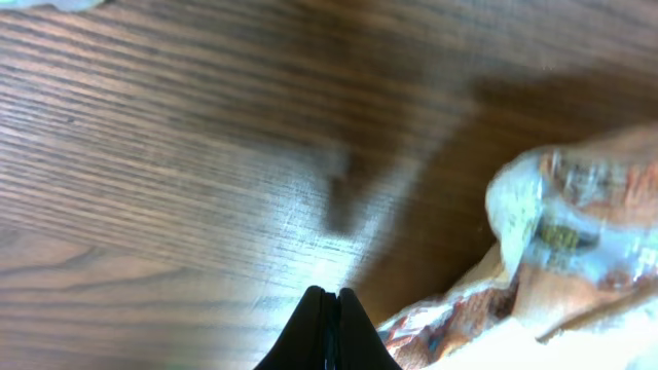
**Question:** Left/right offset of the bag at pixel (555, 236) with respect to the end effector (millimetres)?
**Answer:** 54 millimetres right

